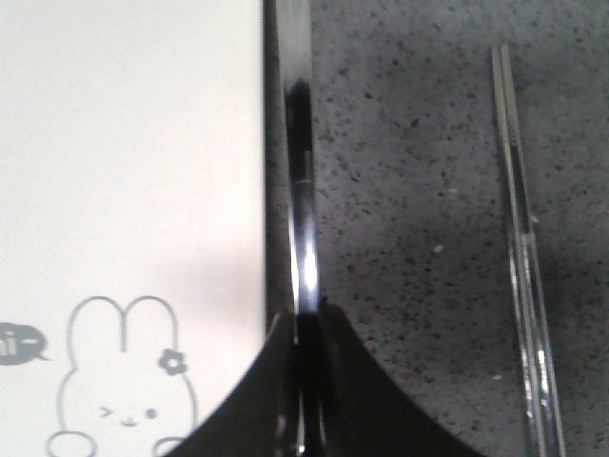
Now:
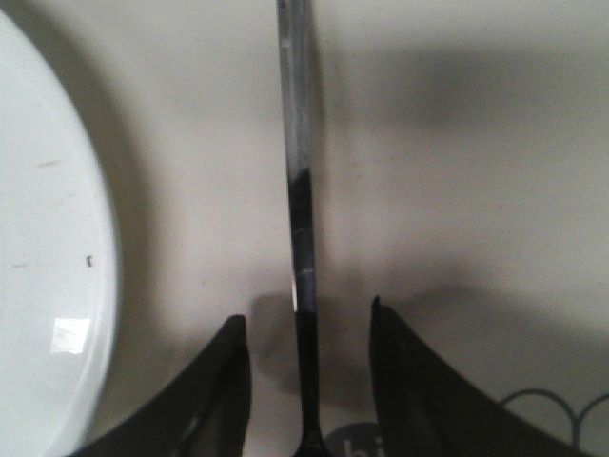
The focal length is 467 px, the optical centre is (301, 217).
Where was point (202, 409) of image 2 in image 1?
on the gripper
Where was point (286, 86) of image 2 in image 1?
out of view
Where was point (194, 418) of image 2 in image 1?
on the gripper
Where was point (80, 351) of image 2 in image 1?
out of view
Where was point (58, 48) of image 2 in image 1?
out of view
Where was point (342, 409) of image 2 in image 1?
out of view
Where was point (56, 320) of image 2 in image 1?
out of view
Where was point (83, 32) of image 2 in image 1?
out of view
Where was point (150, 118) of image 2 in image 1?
out of view
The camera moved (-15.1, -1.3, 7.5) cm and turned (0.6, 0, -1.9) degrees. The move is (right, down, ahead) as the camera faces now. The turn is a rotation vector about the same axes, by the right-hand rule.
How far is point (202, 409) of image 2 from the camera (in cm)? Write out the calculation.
Same point in image 1: it moves with the camera, so can't triangulate
Depth by eye ≈ 7.4 cm
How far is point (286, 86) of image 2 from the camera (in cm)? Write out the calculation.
Same point in image 1: out of view, so can't triangulate
Depth by eye ≈ 13.2 cm
